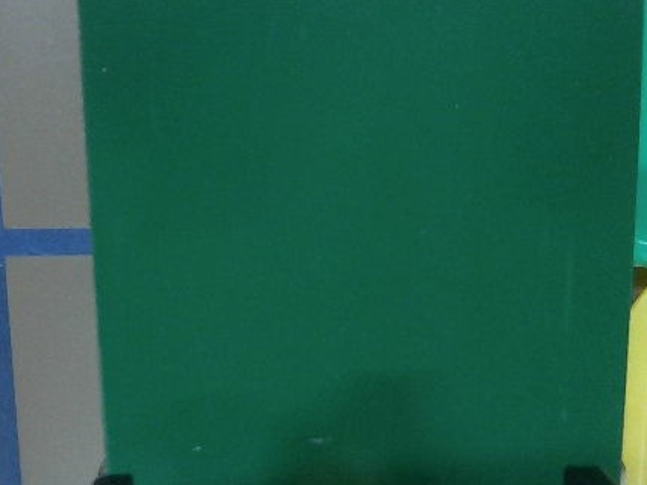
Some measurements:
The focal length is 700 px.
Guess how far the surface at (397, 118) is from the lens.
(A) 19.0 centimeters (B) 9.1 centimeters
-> (A)
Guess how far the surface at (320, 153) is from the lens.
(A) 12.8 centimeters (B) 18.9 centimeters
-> (B)
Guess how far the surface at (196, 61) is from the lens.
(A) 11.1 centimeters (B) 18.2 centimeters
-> (B)
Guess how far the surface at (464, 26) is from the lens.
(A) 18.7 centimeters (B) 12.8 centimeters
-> (A)
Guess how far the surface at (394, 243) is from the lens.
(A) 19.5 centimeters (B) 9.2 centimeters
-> (A)
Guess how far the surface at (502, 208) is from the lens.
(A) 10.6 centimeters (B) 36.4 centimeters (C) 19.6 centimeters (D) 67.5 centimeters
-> (C)
